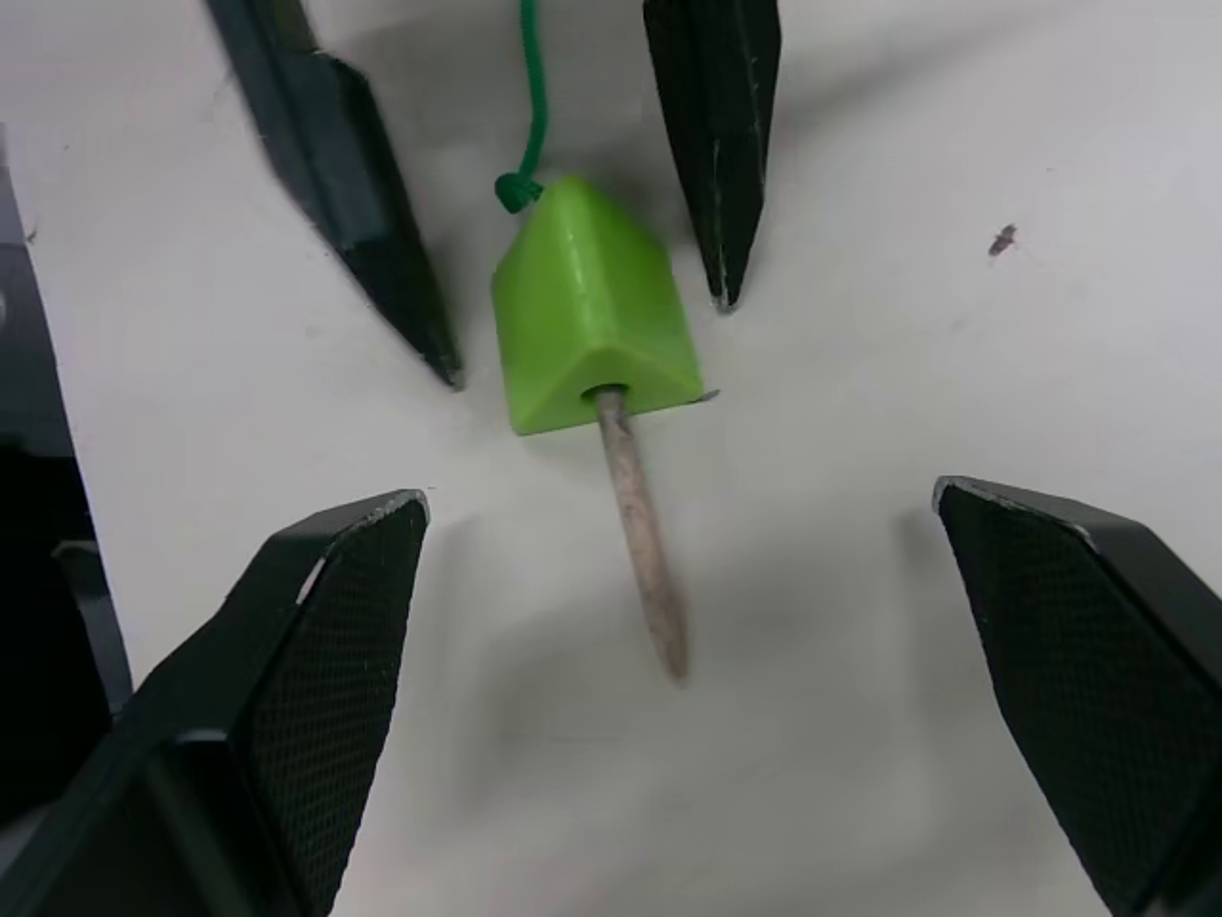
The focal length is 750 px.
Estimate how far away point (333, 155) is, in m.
0.104
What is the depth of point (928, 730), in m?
0.104
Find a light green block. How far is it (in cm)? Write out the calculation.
Location: (587, 304)
Edge pixels: (562, 180), (603, 385)
Apparent size = √((603 − 562)² + (385 − 180)²) = 209 px
Physical size ≈ 3.0 cm
Distance from the camera = focal length × physical size ÷ apparent size = 750 × 3.0 ÷ 209 = 10.8 cm
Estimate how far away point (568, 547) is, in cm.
11.8
